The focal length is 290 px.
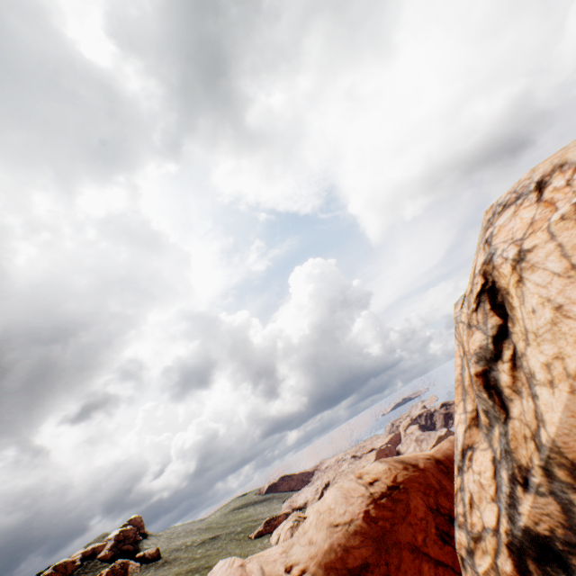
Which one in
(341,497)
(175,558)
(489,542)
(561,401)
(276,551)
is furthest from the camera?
(175,558)

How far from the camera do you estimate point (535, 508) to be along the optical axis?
623 centimetres

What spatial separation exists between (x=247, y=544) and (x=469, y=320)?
297 feet

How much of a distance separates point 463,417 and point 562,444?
12.2 feet

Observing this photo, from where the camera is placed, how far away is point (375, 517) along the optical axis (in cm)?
1275

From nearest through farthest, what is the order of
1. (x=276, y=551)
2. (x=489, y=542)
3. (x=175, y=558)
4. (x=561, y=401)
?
1. (x=561, y=401)
2. (x=489, y=542)
3. (x=276, y=551)
4. (x=175, y=558)

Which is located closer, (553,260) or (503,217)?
(553,260)

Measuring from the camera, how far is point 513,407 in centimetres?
727

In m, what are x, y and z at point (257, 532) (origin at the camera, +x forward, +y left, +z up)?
(77.00, 8.06, -65.33)

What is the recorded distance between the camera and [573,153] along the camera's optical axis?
255 inches

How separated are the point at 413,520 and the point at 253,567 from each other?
8.24 m

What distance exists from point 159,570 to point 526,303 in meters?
93.7

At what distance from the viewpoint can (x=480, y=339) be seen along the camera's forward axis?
27.3 ft

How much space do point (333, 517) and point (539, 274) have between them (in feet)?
45.0

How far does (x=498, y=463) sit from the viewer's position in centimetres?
751

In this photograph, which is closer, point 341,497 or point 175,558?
point 341,497

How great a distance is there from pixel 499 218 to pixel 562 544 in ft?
25.7

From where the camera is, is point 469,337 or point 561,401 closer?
point 561,401

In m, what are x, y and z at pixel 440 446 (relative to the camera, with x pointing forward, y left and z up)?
(16.48, -8.73, -9.09)

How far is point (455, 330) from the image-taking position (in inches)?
427

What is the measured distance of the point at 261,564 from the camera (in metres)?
14.2

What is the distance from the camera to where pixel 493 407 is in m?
7.82

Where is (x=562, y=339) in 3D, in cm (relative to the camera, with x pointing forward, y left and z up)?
(594, -565, -107)
